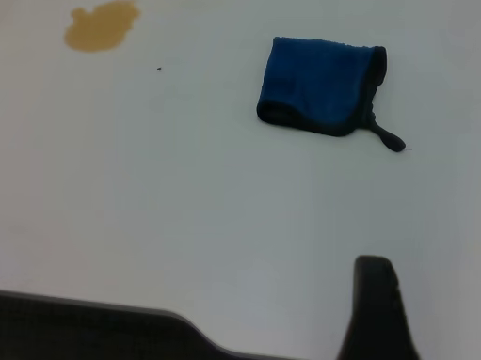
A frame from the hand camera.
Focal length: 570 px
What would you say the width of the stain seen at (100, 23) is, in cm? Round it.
Approx. 8 cm.
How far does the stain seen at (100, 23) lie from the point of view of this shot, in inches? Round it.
Approx. 24 in.
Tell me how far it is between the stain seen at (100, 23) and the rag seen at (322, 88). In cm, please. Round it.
Approx. 25 cm.
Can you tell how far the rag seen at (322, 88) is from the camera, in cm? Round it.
Approx. 56 cm.
